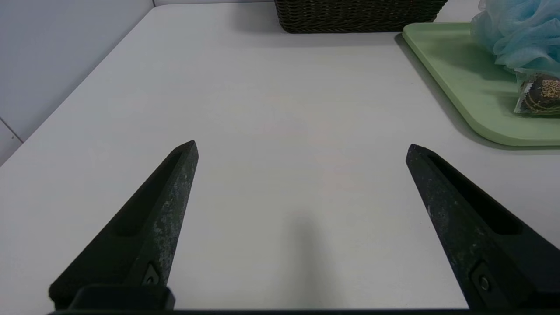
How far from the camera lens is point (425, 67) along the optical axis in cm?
34.9

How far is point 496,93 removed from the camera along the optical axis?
298 mm

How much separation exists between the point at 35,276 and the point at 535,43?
1.549 ft

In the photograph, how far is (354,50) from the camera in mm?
388

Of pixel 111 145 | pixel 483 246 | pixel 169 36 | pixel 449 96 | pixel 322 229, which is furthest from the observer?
pixel 169 36

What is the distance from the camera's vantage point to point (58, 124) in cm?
28.6

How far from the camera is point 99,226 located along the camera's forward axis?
199 millimetres

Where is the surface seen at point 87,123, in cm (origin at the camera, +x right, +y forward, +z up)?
(-19.8, 28.7, 3.7)

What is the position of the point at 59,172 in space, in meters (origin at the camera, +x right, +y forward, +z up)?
(-0.188, 0.238, -0.011)

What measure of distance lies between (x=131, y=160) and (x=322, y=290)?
0.625ft

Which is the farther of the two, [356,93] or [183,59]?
[183,59]

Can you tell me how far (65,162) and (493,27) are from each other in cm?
46.9

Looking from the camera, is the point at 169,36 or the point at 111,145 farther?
the point at 169,36

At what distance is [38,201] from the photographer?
0.217 metres

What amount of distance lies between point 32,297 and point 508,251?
0.763ft

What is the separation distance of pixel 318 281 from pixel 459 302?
7.9 centimetres

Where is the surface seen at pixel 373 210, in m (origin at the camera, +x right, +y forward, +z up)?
(0.067, 0.203, -0.037)

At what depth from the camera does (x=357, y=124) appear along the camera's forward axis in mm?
272

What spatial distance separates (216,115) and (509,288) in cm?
26.4

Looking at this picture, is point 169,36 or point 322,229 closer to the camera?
point 322,229

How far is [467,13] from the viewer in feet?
1.557

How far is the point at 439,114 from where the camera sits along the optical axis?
0.916 ft

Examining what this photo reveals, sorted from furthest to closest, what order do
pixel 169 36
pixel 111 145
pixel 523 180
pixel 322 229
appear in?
pixel 169 36 → pixel 111 145 → pixel 523 180 → pixel 322 229
